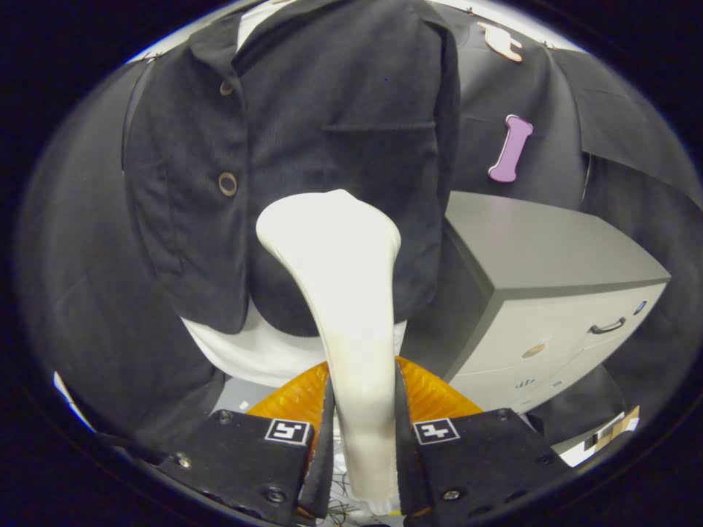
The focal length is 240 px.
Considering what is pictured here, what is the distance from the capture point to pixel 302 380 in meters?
0.108

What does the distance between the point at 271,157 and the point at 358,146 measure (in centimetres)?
7.8

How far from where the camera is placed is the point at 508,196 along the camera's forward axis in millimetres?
697

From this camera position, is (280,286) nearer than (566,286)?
No

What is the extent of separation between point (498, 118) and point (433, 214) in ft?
2.231

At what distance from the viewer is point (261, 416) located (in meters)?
0.071

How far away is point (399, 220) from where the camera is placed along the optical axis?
0.222 meters

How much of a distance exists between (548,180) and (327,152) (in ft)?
2.934

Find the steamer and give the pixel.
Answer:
(343, 293)

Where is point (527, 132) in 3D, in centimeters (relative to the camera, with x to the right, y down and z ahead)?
(60.7, -54.3, 51.4)

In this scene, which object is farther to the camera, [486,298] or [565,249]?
[565,249]

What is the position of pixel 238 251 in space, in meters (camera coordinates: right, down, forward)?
(-0.116, -0.014, 0.221)

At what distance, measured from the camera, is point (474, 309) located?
0.186 meters

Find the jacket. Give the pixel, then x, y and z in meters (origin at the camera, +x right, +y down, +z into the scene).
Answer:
(303, 146), at (-0.044, -0.116, 0.179)

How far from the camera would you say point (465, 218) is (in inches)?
10.35

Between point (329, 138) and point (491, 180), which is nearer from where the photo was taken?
point (329, 138)

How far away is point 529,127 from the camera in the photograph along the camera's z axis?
498 millimetres

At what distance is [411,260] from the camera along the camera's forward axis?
237 millimetres

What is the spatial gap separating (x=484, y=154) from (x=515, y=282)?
675mm
